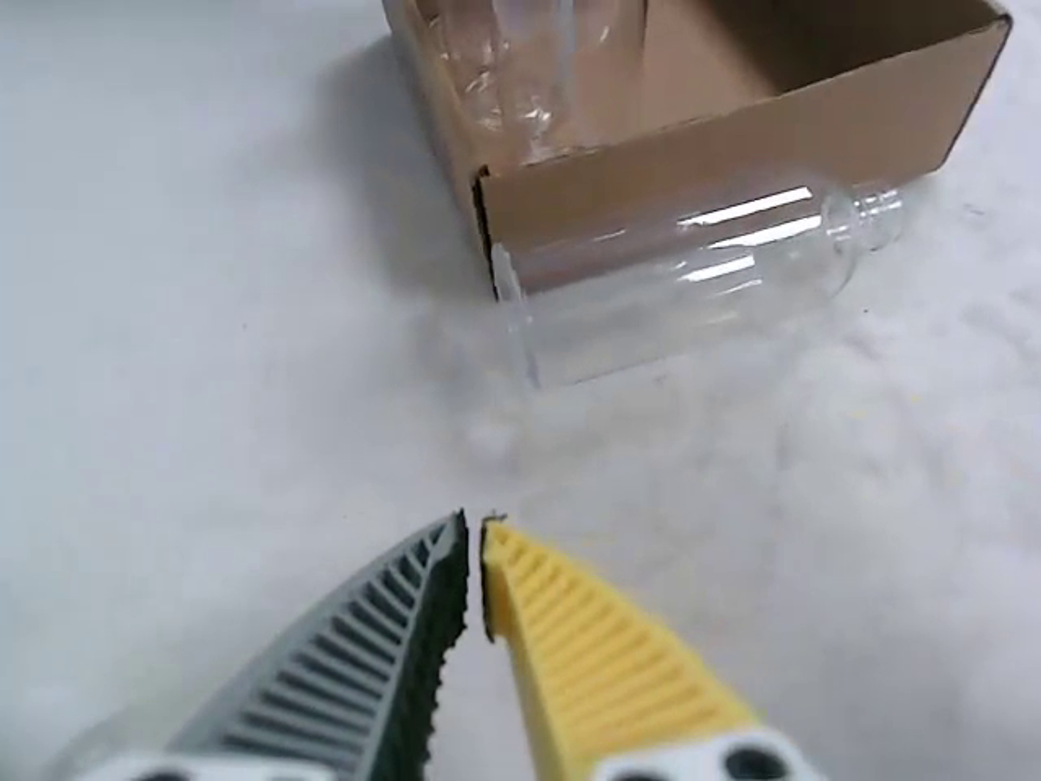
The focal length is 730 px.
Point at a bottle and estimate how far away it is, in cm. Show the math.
Location: (736, 259)
Edges: (508, 321), (901, 213)
Apparent size = √((901 - 508)² + (321 - 213)²) = 408 px
Actual size ≈ 13.2 cm
Depth = focal length × actual size / apparent size = 730 × 13.2 / 408 = 23.6 cm
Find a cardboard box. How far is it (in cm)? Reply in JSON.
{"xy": [854, 90], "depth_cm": 19.7}
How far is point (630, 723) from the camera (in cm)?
8.4
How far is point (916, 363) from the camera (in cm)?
21.0
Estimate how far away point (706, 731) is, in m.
0.082
